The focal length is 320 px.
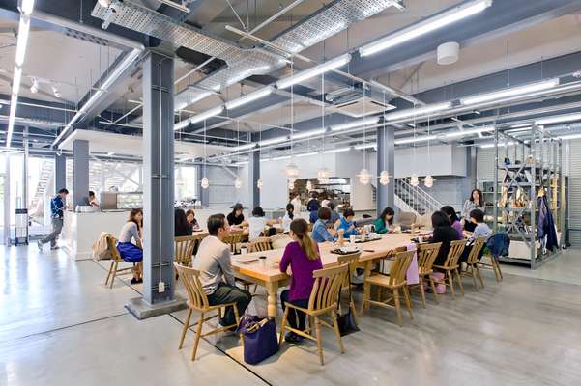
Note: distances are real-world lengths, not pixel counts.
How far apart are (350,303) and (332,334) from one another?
0.38 metres

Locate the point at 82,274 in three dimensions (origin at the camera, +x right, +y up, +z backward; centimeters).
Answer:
(-380, -149, -593)

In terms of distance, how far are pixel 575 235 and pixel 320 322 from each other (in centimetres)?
1010

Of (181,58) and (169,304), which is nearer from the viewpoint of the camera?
(169,304)

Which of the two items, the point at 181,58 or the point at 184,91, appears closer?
the point at 181,58

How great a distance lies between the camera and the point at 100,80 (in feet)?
20.2

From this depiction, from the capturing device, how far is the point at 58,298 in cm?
457

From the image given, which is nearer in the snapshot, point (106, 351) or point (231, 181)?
point (106, 351)

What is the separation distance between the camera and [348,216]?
18.7 feet

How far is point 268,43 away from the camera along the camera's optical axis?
3600 millimetres

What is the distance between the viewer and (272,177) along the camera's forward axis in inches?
587

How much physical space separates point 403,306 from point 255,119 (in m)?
7.22

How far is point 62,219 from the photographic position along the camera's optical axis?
8.73 m

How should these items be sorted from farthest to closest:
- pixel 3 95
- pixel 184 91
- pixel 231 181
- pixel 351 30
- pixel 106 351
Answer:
pixel 231 181
pixel 3 95
pixel 184 91
pixel 351 30
pixel 106 351

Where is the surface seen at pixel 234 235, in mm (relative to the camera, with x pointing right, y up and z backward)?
(-1030, -791, -5953)

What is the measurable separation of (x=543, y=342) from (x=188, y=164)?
15139 millimetres

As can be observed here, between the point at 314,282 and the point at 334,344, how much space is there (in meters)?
0.77

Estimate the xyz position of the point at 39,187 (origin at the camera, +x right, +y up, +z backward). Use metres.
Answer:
(-10.17, 0.22, -13.10)

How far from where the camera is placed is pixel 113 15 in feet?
9.96

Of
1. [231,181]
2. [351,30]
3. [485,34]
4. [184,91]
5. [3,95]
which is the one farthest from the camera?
[231,181]

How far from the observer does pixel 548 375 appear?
2.65 metres

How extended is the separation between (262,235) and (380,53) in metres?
3.79

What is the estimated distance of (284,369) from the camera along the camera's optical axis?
2723mm
